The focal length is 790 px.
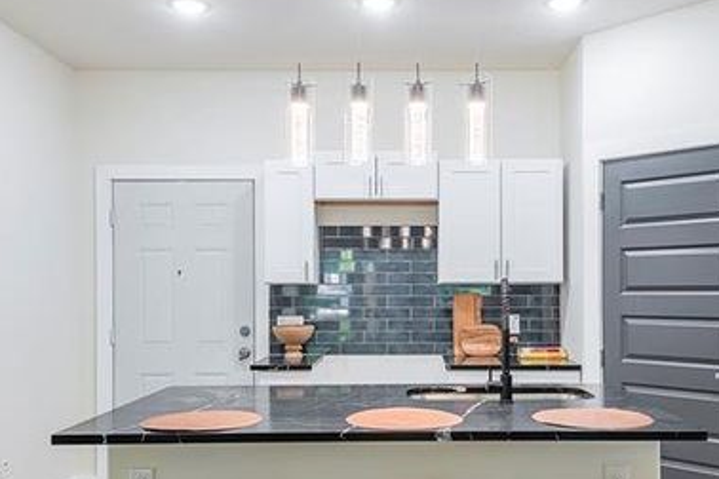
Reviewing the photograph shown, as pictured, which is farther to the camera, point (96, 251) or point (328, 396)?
point (96, 251)

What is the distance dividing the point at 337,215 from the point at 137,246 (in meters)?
1.31

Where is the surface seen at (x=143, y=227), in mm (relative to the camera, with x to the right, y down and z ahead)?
(-1380, -73, 5302)

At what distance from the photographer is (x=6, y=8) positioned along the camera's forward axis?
13.9ft

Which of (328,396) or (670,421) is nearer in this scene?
(670,421)

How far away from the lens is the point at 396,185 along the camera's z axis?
4885 millimetres

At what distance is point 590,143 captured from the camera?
4.36 m

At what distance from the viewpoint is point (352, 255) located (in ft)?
17.0

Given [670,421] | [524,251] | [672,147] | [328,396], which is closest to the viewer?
[670,421]

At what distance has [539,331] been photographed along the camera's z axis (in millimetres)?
5077

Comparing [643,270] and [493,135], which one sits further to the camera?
[493,135]

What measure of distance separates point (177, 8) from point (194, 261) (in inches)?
67.2

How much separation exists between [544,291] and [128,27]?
2949 mm

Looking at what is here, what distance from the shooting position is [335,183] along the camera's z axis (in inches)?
193

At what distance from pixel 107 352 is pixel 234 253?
3.41 feet

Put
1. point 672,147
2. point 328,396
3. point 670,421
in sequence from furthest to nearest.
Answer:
point 672,147, point 328,396, point 670,421

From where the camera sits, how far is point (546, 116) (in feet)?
17.1

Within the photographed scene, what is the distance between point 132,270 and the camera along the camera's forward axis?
5286mm

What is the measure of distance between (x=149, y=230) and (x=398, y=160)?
1.71m

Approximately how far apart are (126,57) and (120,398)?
2.16m

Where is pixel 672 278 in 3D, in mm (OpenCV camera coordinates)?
(1609, 201, 3916)

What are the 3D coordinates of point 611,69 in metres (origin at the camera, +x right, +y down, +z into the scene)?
(1.39, -0.93, 4.27)

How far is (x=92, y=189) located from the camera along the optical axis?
5334mm
